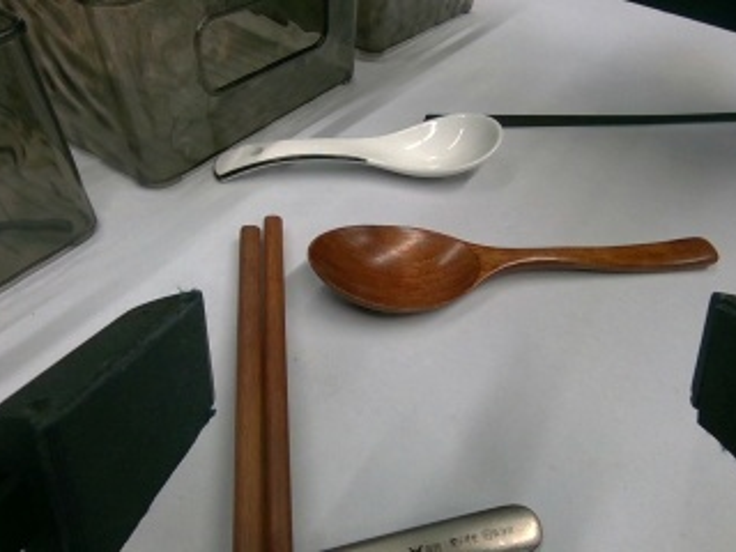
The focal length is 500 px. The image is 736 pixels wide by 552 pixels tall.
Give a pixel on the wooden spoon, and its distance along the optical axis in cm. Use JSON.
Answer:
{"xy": [426, 267], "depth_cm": 18.6}

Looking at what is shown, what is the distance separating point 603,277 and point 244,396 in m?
0.156

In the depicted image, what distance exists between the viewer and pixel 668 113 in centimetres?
32.0

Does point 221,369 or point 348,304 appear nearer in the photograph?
point 221,369

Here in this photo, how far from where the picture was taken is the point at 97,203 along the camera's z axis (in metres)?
0.215

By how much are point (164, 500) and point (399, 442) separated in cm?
6.7

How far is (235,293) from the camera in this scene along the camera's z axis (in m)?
0.189

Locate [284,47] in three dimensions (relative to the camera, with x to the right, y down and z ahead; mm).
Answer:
(-40, -110, 243)

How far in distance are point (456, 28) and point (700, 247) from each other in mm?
249

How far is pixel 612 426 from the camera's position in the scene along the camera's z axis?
0.163 m

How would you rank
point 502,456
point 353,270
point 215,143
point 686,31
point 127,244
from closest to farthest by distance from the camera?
point 502,456 < point 353,270 < point 127,244 < point 215,143 < point 686,31

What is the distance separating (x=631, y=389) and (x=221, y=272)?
158 mm

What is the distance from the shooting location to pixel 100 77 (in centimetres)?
19.0

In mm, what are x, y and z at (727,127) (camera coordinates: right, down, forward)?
(242, -100, 315)

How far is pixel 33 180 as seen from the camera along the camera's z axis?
0.564ft

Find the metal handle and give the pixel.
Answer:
[449, 532]

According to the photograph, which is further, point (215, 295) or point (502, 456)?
point (215, 295)

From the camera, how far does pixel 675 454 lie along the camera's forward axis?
6.22 inches

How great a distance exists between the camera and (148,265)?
0.195m
